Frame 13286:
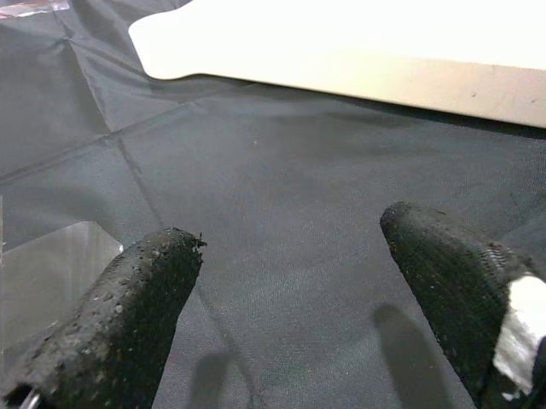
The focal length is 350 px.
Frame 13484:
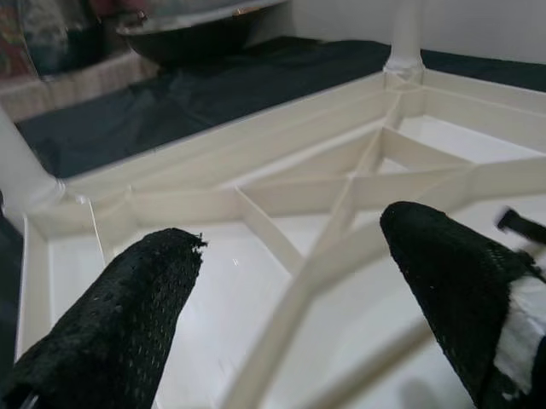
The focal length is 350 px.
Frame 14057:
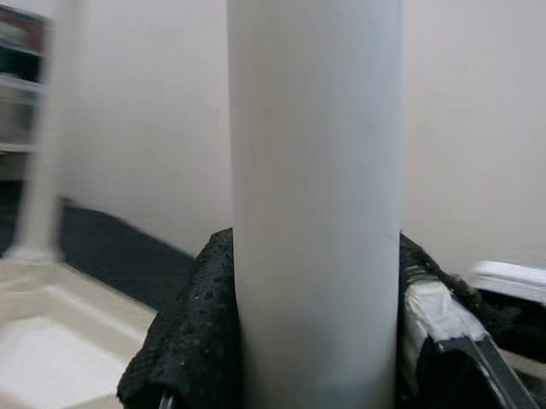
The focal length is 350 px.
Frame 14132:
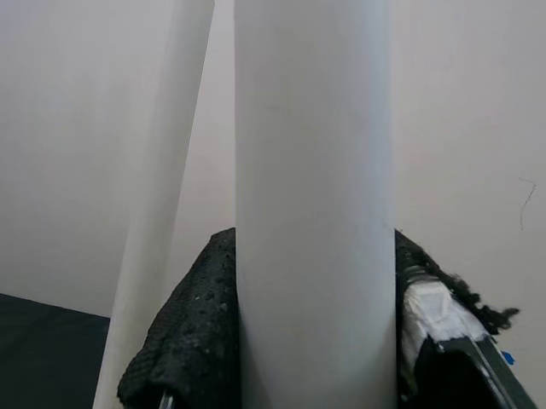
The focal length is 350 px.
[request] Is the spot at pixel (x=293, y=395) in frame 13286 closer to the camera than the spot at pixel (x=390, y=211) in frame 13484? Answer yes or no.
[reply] no
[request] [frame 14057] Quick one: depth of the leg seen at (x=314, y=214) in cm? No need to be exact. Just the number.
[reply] 6
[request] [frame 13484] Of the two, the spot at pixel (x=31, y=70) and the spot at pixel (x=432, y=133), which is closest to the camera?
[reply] spot at pixel (x=432, y=133)
